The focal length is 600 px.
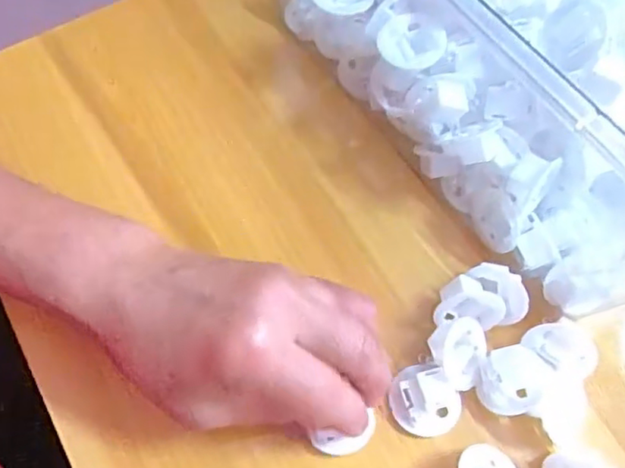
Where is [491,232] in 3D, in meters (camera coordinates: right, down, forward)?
(0.092, -0.001, 0.310)

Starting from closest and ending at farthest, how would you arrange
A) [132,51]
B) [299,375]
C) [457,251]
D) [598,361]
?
[299,375]
[598,361]
[457,251]
[132,51]

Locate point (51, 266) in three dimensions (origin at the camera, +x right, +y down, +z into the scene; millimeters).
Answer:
(-103, 13, 238)

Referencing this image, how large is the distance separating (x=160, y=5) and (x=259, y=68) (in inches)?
3.06

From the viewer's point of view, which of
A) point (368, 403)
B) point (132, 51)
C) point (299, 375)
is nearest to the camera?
point (299, 375)

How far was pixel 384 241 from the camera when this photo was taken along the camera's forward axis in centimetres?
32.4

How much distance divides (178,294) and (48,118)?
0.181m

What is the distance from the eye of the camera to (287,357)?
0.223 meters

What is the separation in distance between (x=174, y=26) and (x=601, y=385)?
1.022 feet

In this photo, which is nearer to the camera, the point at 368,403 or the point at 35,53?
the point at 368,403

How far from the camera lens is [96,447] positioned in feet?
0.897

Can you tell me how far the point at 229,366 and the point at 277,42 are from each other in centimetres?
23.2

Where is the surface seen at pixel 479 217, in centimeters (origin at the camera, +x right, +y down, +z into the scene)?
(8.7, -0.9, 31.5)

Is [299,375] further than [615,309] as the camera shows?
No

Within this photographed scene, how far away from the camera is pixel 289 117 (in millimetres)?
352

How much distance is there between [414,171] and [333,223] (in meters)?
0.054

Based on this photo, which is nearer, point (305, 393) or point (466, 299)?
point (305, 393)

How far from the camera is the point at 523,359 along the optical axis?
0.275 meters

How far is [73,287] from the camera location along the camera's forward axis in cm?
23.5

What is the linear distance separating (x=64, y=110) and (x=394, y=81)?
191mm

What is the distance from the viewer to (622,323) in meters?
0.294

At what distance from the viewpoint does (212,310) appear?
8.91 inches

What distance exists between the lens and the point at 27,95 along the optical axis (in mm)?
358
